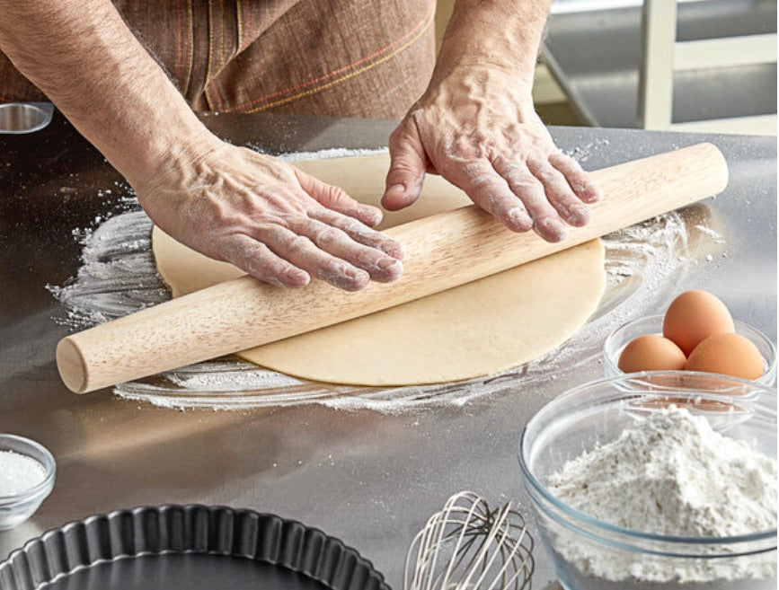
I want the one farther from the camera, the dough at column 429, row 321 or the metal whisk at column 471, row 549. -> dough
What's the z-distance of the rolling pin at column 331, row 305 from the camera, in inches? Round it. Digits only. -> 49
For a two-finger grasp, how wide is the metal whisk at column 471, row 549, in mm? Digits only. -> 77
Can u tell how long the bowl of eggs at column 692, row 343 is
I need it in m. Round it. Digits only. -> 0.11
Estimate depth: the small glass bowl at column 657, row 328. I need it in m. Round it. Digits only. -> 1.21
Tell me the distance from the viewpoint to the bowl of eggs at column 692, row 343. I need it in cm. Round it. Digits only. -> 115
